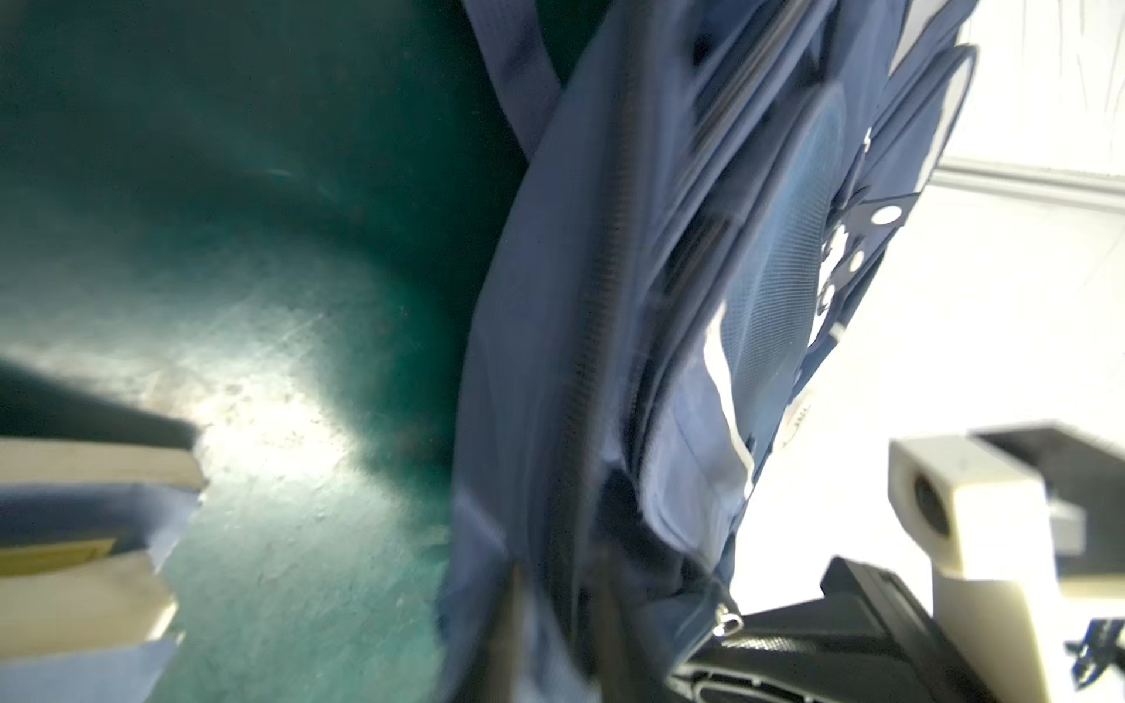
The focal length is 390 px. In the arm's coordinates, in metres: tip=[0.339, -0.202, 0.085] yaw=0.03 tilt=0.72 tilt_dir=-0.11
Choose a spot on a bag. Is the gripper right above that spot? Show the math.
Bag: pixel (783, 162)
Going straight down, the gripper lands at: (415, 403)
Error right in the picture ≈ 0.088 m
Error up in the picture ≈ 0.074 m
Picture right, in the arm's axes = (cos(yaw), sin(yaw)) = (cos(0.03), sin(0.03)) = (1.000, 0.030)
Picture up, in the arm's axes = (-sin(yaw), cos(yaw)) = (-0.030, 1.000)
Move = error right × picture right + error up × picture up = 0.088 × (1.000, 0.030) + 0.074 × (-0.030, 1.000) = (0.086, 0.077) m
Goal = tip + move = (0.339, -0.202) + (0.086, 0.077) = (0.425, -0.125) m
Distance to move = √(0.086² + 0.077²) = 0.115 m
Lined up (within 0.02 m)? 0.115 ≥ 0.02, so no
